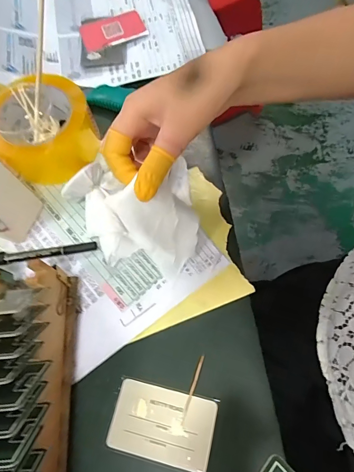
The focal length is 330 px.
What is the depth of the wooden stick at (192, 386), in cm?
29.1
